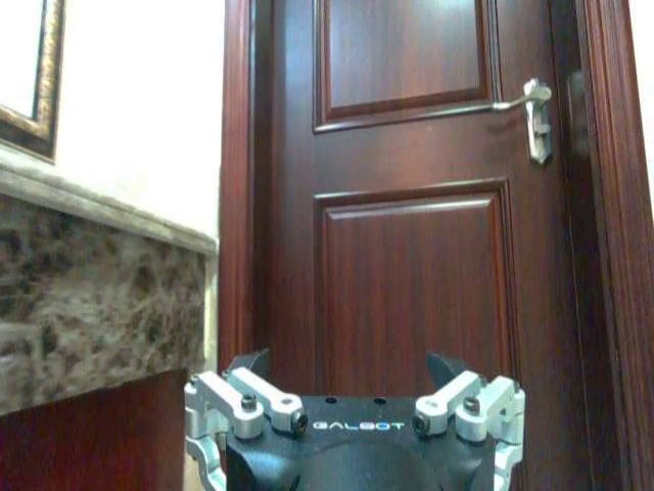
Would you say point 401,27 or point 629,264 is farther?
point 401,27

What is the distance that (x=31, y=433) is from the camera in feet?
1.397

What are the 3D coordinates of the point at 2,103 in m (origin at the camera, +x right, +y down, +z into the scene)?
(-0.676, -0.226, 0.683)

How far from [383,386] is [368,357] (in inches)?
2.36

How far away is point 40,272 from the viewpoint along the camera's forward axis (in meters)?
0.407

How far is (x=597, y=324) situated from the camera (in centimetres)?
63.4

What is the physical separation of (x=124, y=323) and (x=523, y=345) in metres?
0.780

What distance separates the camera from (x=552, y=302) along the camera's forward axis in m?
0.719

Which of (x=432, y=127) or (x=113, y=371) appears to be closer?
(x=113, y=371)

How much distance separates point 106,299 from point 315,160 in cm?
52.5

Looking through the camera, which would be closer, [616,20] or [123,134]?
[616,20]

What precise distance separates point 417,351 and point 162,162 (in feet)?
2.331

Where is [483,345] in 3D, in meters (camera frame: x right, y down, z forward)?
(0.342, 0.159, 0.740)

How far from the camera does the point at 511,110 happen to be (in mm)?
781

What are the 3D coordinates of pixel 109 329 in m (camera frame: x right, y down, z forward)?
(-0.336, 0.091, 0.502)

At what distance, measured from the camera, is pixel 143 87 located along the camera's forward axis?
34.37 inches

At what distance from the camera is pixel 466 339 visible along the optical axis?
2.458 feet

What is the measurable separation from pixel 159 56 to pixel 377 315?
760 mm

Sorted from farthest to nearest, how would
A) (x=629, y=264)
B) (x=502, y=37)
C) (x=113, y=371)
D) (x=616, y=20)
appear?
(x=502, y=37)
(x=616, y=20)
(x=629, y=264)
(x=113, y=371)

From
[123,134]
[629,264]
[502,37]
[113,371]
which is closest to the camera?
[113,371]

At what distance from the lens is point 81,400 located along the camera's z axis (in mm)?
494

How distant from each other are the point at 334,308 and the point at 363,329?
79 mm

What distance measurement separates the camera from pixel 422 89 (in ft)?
2.725
